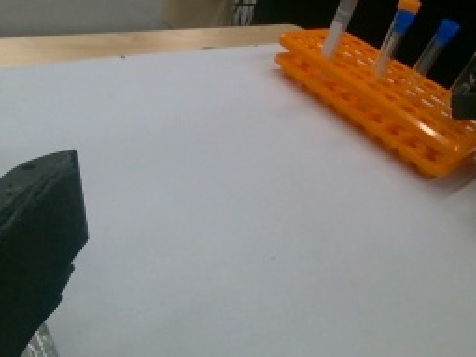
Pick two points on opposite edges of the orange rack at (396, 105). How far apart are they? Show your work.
Actual size ~ 24.2 cm
Edge pixels: (280, 37), (473, 155)
Apparent size = sqrt((473 - 280)**2 + (155 - 37)**2) = 226 px
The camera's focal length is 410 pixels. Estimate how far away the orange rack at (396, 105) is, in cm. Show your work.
Distance = focal length * actual size / apparent size = 410 * 24.2 / 226 = 43.9 cm
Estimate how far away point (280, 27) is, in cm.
71.6
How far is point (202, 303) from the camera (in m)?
0.231
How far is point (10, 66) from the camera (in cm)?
40.7
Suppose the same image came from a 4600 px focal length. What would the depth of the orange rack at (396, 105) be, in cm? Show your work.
Distance = focal length * actual size / apparent size = 4600 * 24.2 / 226 = 492.6 cm
